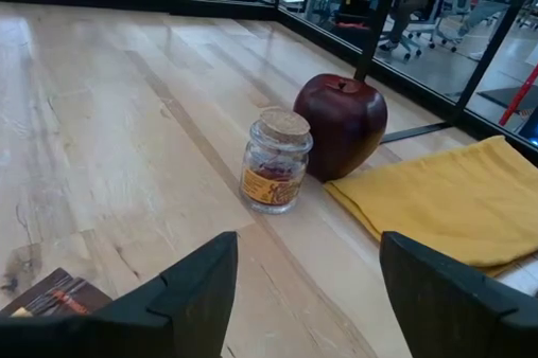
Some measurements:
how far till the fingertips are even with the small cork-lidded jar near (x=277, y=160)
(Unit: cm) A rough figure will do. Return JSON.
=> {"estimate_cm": 10}
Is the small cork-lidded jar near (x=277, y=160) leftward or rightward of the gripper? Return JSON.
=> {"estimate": "left"}
